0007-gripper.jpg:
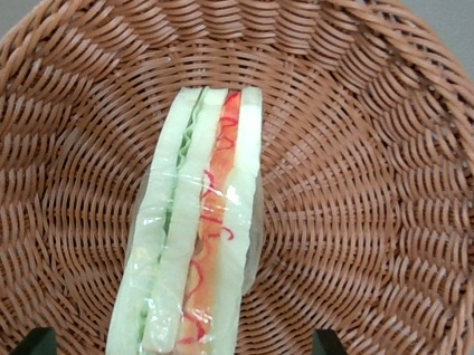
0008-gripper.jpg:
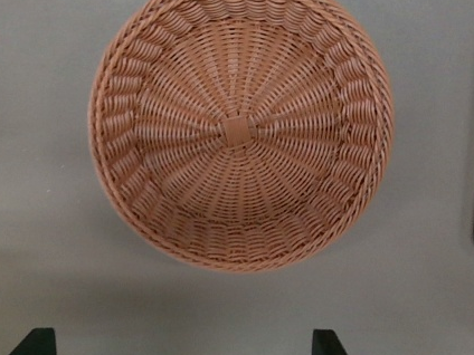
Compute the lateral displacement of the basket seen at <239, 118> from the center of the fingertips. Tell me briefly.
Something like 1.4 inches right.

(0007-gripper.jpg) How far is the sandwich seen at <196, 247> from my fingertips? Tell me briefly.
Estimated at 1.4 inches.

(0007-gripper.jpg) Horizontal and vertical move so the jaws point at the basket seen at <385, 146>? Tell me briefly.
4.3 inches right and 2.6 inches up should do it.

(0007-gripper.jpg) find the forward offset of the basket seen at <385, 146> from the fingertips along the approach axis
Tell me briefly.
About 4.0 inches, forward only.

